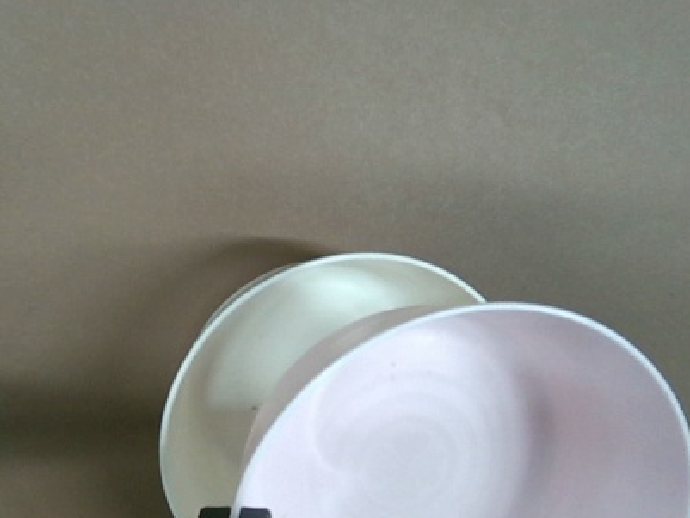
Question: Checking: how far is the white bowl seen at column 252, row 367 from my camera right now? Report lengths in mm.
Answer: 222 mm

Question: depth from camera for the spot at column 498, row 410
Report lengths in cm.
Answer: 19.6 cm

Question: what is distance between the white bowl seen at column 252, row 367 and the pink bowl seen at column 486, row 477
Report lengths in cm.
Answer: 8.2 cm

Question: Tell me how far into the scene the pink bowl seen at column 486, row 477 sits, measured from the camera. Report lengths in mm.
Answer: 199 mm

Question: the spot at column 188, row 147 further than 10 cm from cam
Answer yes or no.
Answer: yes

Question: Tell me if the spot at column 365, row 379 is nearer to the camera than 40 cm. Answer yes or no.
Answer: yes

